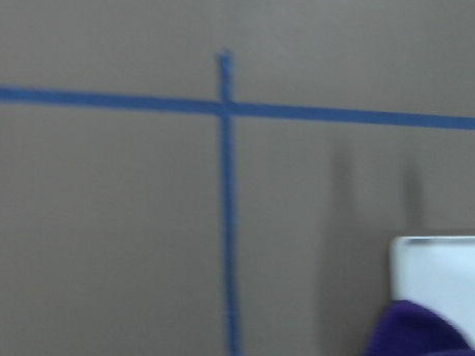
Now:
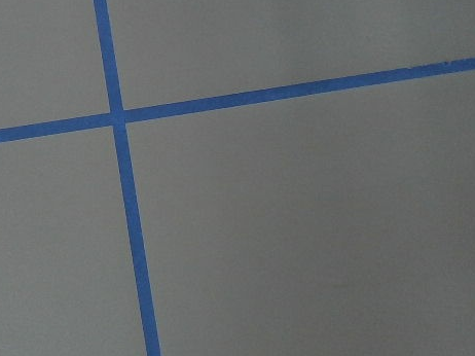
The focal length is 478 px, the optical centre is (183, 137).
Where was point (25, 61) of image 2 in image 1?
out of view
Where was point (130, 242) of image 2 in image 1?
out of view
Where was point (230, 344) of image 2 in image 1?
out of view
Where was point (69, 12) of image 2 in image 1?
out of view
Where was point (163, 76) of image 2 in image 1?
out of view
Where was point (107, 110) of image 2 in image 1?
out of view
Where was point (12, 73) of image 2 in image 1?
out of view
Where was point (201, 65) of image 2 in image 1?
out of view
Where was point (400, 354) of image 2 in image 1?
out of view
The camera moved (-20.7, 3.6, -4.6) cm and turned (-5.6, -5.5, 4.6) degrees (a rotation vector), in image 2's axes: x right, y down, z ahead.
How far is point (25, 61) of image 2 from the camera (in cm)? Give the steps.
In image 1: out of view, so can't triangulate
Depth ≈ 36.2 cm
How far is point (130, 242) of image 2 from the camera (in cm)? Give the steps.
In image 1: out of view, so can't triangulate
Depth ≈ 35.7 cm
